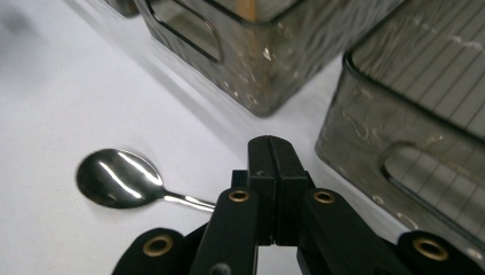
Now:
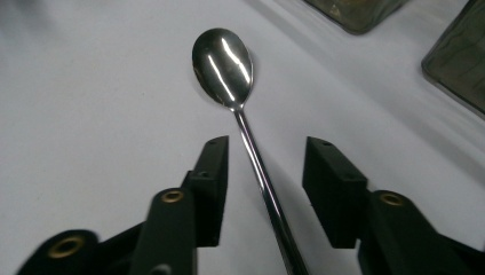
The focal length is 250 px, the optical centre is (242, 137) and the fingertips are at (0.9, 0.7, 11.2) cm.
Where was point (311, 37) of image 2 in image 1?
[223, 120]
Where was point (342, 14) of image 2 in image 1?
[249, 98]
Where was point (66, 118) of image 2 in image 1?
out of view
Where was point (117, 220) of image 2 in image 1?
out of view
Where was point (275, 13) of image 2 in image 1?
[191, 97]
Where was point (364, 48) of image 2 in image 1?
[269, 131]
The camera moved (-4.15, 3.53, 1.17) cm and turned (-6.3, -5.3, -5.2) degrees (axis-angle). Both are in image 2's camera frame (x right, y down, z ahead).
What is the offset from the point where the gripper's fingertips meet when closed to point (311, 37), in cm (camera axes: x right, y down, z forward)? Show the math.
Same point in image 1: (223, 120)
Lens distortion: small
Without the rotation = (223, 120) rotated by (6.3, 5.3, 5.2) degrees = (249, 92)
Disparity in x = 249 - 311 = -62 px
Pixels from centre = 249 - 242 = 7 px
Depth = (focal length * move right - pixels from centre * move ahead) / disparity = (250 * (-4.15) - 7 * 1.17) / (-62) = (-1037.5 - 8.19) / (-62) = -1045.69 / (-62) = 16.9 cm
Right of the camera = (x - centre x) * depth / focal length = (311 - 242) * 16.9 / 250 = 4.7 cm
Down from the camera = (y - centre y) * depth / focal length = (37 - 137) * 16.9 / 250 = -6.8 cm
From the fingertips = (right, down, depth) - fingertips = (4.7, -6.8, 16.9) - (0.9, 0.7, 11.2) = (3.8, -7.5, 5.7) cm
Is that point where the fingertips would close? no
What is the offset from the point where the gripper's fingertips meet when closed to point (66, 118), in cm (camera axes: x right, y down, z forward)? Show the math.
Same point in image 1: out of view, so can't triangulate
Depth: about 17.2 cm
Right of the camera = (x - centre x) * depth / focal length = (66 - 242) * 17.2 / 250 = -12.1 cm
Down from the camera = (y - centre y) * depth / focal length = (118 - 137) * 17.2 / 250 = -1.3 cm
From the fingertips = (right, down, depth) - fingertips = (-12.1, -1.3, 17.2) - (0.9, 0.7, 11.2) = (-13.0, -2.0, 6.0) cm
Is that point where the fingertips would close? no
